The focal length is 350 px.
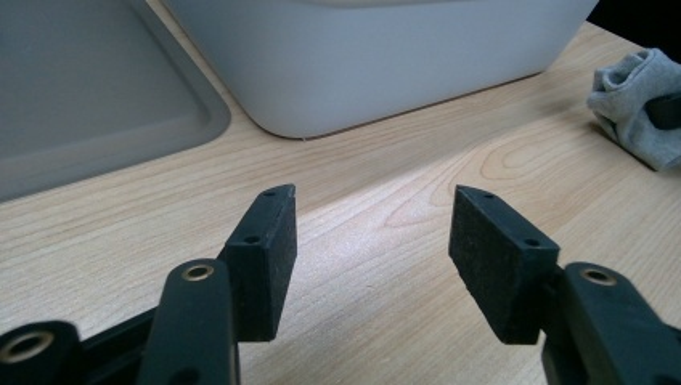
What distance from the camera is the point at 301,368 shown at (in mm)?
116

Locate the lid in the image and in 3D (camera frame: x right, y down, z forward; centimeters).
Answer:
(81, 97), at (-13.6, -5.0, 18.1)

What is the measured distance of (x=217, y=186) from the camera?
0.527 ft

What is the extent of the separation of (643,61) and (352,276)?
0.244 m

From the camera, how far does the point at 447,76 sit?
0.736 ft

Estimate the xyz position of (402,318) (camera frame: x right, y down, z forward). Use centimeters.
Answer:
(2.4, 4.8, 13.4)

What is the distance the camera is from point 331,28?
0.482 ft

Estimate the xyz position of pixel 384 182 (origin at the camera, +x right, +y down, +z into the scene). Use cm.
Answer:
(2.3, -0.6, 18.3)

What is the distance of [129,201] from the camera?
14.7 centimetres

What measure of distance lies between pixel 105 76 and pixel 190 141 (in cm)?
7.2

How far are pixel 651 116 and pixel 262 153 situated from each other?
260 mm

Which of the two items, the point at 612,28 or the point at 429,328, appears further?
the point at 612,28

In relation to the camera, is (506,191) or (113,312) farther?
(506,191)

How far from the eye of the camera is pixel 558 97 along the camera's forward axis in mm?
292

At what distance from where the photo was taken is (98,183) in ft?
0.491

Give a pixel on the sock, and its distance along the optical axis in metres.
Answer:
(638, 105), 0.235 metres

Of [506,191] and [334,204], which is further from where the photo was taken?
[506,191]

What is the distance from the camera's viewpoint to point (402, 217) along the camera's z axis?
0.169m
